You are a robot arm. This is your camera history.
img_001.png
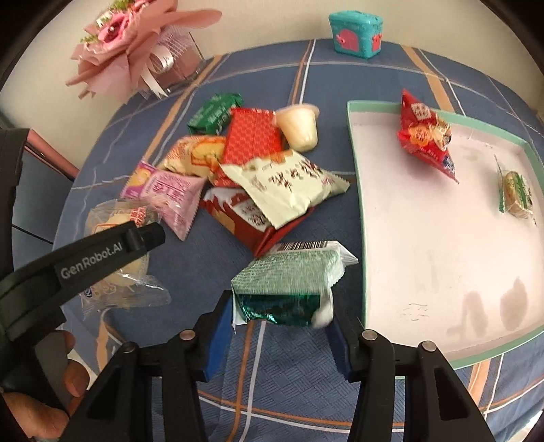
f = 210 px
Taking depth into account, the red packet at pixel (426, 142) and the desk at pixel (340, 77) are 18 cm apart.
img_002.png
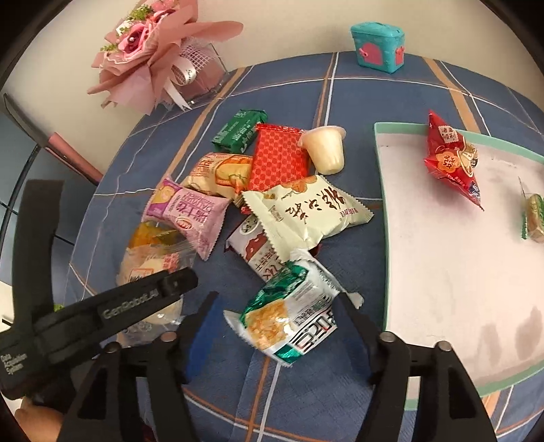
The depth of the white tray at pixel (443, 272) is 12 cm.
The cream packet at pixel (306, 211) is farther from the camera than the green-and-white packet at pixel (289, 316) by 5 cm.
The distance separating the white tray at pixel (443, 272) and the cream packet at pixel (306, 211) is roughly 12 cm.
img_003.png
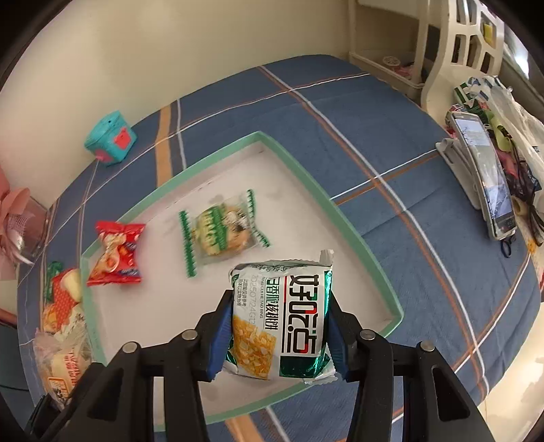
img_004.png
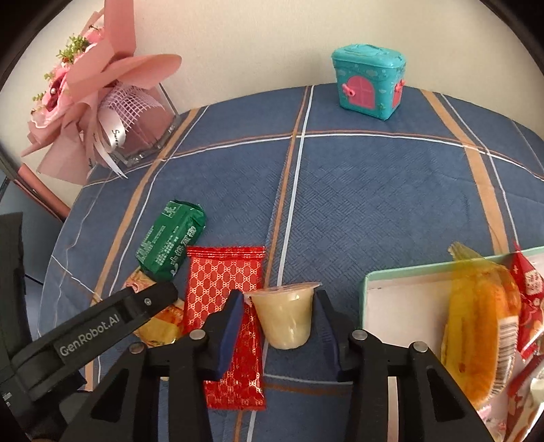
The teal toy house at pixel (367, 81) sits 18 cm from the camera.
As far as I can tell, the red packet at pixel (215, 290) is 13 cm from the camera.
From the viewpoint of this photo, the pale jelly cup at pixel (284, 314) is 10 cm away.
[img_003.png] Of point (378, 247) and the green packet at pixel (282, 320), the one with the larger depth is point (378, 247).
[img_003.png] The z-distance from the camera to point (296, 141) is 24 cm.
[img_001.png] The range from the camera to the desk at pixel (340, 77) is 23 cm.
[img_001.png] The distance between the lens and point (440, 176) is 14 cm.
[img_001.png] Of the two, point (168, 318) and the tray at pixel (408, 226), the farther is point (168, 318).
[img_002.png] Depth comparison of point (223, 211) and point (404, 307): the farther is point (223, 211).
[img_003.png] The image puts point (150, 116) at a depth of 38 cm.
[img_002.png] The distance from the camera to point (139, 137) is 47 cm.
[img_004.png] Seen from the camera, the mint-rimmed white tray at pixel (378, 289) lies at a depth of 12 cm.
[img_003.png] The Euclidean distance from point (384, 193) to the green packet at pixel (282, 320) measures 17 cm.
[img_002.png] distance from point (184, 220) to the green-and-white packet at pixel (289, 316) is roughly 14 cm
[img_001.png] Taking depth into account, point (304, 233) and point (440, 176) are 14 cm apart.
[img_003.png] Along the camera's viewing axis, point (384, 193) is 19 cm out.
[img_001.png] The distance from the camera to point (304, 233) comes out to 16 cm.
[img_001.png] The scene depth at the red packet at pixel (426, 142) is 12 cm.
